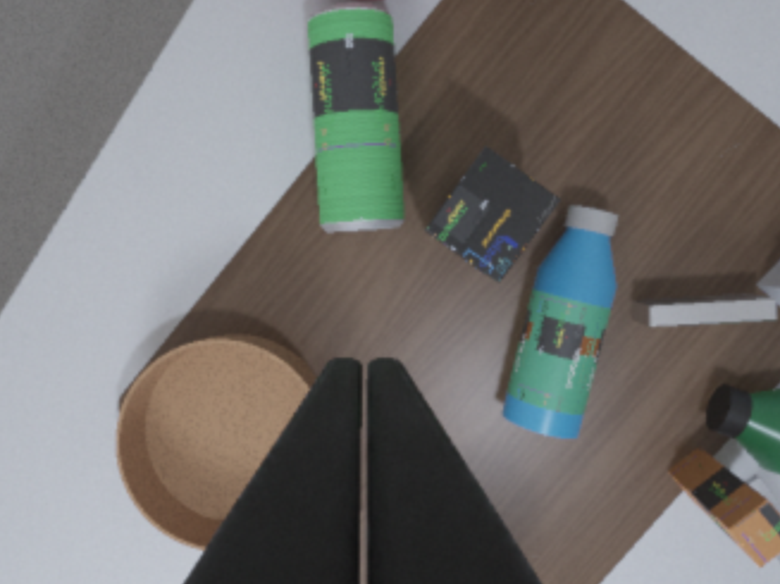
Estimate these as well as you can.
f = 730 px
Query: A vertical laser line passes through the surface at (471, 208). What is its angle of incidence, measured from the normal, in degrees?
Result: 0°
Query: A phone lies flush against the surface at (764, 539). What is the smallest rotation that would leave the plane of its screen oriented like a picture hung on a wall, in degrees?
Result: 90°
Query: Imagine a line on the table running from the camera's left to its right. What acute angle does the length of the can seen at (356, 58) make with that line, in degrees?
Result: 87°
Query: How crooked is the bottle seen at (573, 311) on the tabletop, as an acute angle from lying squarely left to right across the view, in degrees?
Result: 77°
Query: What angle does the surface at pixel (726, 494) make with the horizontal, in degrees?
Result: 90°
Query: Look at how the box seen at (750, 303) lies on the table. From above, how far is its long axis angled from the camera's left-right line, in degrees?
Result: 4°
